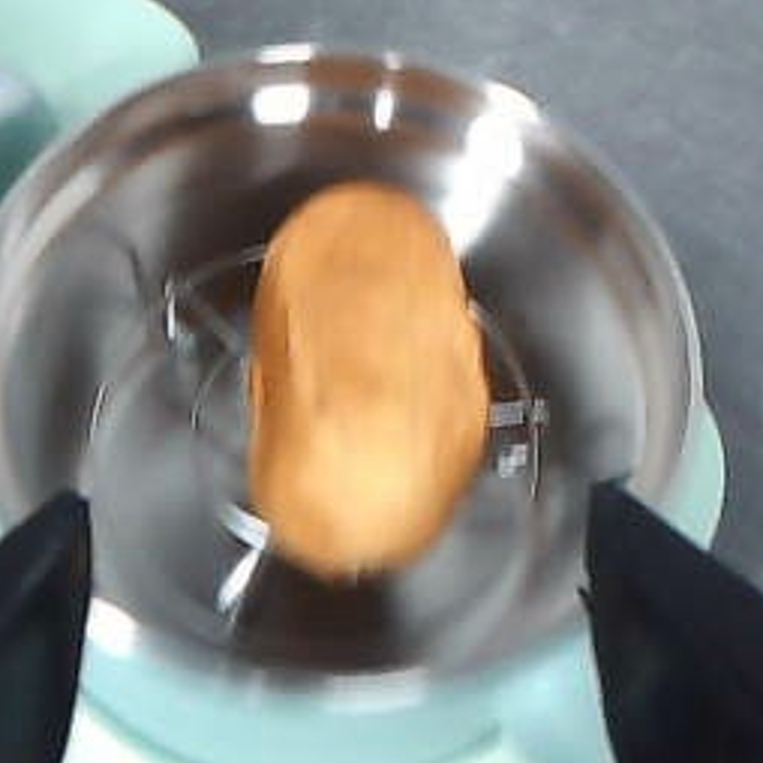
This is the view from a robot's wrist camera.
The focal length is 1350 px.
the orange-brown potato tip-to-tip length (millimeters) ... 87
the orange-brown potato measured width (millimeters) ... 52
